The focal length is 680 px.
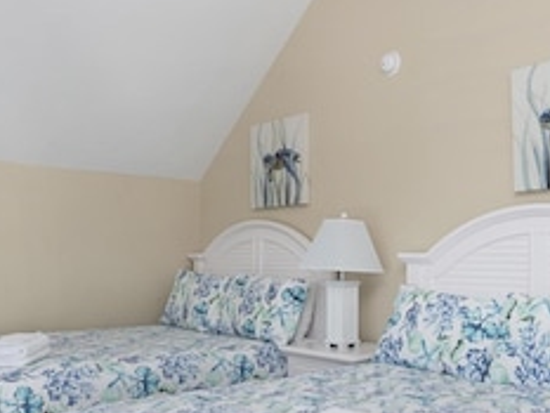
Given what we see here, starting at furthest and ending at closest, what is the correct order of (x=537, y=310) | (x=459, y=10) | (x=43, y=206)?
(x=43, y=206)
(x=459, y=10)
(x=537, y=310)

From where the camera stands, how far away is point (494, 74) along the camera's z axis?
3.22 meters

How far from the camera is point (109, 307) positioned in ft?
15.9

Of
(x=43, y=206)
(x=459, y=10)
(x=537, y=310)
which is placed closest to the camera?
(x=537, y=310)

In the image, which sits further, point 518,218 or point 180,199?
point 180,199

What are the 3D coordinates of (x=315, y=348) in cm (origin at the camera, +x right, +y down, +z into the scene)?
(23, 78, 363)

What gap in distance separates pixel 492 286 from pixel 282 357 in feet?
4.13

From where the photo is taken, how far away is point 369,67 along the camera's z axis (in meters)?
3.91

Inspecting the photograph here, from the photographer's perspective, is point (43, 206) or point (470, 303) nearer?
point (470, 303)

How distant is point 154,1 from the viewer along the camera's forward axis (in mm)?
4016

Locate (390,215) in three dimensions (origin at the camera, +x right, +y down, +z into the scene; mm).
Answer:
(651, 60, 3709)

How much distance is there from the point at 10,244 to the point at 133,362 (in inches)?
66.5

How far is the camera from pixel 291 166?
173 inches

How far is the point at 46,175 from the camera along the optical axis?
4620 millimetres

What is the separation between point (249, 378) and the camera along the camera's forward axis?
352cm

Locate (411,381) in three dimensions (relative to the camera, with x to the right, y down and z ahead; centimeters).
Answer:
(55, 69, 258)

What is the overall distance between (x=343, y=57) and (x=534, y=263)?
182 centimetres

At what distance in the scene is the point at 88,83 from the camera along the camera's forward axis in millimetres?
4285

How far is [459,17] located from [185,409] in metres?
2.36

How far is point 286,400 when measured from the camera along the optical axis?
90.1 inches

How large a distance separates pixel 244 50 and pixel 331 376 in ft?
8.16

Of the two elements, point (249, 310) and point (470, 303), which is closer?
point (470, 303)

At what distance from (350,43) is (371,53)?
0.68 feet
